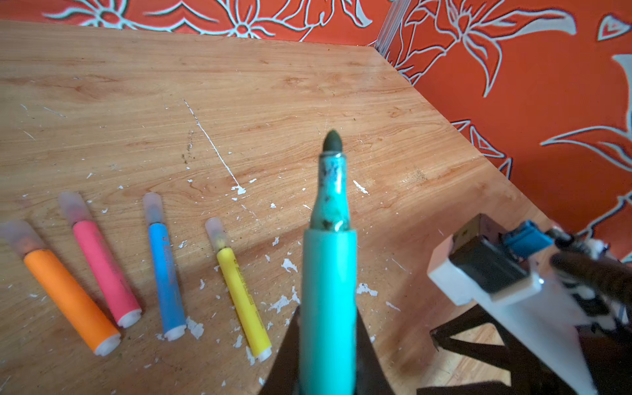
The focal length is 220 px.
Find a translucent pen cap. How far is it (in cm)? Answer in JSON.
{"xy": [152, 200], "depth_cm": 22.8}
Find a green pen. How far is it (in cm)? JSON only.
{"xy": [330, 240], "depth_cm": 5.5}
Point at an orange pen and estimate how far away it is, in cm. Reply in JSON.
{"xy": [80, 309], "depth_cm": 16.7}
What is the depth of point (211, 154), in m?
0.29
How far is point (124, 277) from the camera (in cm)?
19.2
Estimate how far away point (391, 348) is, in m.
0.23
